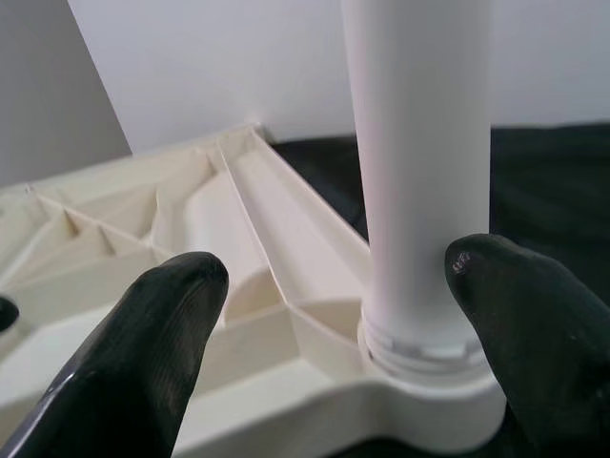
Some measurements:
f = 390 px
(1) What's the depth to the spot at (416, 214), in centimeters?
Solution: 10.3 cm.
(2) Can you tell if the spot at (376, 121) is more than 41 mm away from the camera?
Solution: Yes.
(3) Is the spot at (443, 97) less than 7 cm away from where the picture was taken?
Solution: No.
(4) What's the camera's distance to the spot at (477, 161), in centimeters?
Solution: 10.0 cm.
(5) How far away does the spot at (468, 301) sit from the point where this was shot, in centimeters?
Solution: 9.2 cm.
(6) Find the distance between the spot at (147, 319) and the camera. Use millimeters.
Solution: 64 mm.
